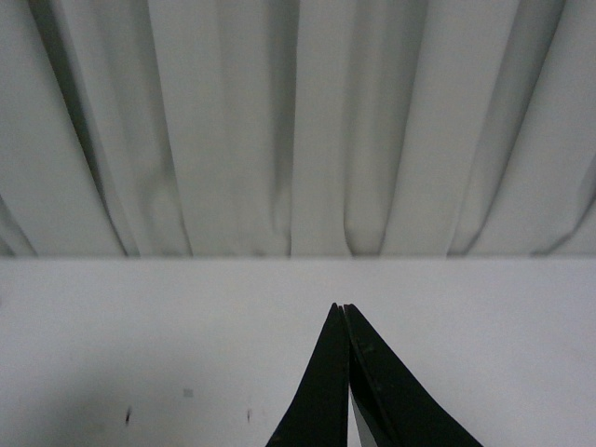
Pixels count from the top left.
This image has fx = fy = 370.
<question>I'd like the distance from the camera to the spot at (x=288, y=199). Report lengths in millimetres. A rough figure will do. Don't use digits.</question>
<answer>Four hundred eighty-eight millimetres</answer>
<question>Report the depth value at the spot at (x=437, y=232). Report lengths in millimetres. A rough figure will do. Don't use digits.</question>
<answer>Five hundred four millimetres</answer>
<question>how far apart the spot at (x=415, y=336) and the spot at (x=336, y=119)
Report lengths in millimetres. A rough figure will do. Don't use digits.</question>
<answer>Two hundred sixty-one millimetres</answer>
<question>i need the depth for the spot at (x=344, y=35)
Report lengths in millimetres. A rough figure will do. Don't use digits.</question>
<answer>Three hundred forty-six millimetres</answer>
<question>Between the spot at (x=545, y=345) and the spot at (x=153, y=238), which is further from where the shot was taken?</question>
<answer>The spot at (x=153, y=238)</answer>
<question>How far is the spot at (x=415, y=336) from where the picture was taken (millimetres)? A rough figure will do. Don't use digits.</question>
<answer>Four hundred twenty-six millimetres</answer>
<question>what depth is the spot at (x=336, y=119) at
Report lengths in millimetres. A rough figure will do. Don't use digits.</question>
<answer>Three hundred ninety-seven millimetres</answer>
